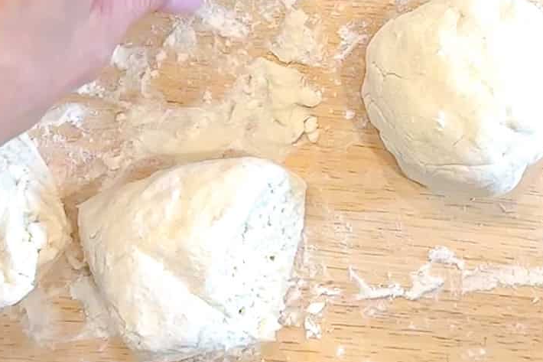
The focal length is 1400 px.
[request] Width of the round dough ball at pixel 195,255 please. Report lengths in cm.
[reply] 8.5 cm wide.
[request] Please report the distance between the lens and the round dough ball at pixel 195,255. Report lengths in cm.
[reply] I'd say 54.2 cm.
